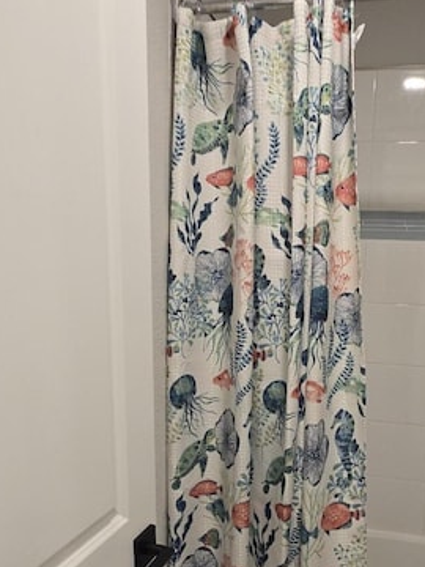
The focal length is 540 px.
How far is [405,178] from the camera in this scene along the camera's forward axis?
202cm

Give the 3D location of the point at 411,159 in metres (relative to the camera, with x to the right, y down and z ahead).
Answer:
(0.74, -0.43, 2.01)

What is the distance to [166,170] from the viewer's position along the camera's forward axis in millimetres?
1439

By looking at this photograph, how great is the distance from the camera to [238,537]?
4.33 ft

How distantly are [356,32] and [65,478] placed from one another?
3.90ft

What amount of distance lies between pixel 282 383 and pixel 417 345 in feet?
2.93

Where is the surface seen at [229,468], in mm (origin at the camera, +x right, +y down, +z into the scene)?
(46, 512, 1397)

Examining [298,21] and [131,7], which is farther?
[298,21]

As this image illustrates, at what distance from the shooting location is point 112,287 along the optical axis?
2.93 feet

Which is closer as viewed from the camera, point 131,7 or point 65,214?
point 65,214

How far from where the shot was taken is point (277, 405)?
4.41 feet

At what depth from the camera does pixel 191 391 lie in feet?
4.58

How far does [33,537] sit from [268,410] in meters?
0.76

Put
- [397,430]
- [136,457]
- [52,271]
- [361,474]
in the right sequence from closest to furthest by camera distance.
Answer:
1. [52,271]
2. [136,457]
3. [361,474]
4. [397,430]

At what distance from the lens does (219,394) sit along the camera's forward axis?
54.8 inches

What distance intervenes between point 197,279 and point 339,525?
2.38ft

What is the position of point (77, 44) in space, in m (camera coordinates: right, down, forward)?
(-0.17, -0.30, 0.83)

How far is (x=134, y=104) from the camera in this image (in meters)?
0.97

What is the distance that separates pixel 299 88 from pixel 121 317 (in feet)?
2.48

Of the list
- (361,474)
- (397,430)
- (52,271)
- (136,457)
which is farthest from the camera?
(397,430)

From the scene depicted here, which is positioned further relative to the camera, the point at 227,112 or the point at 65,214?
the point at 227,112

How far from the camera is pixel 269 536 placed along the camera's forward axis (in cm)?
133

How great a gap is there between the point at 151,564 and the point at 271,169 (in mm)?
936
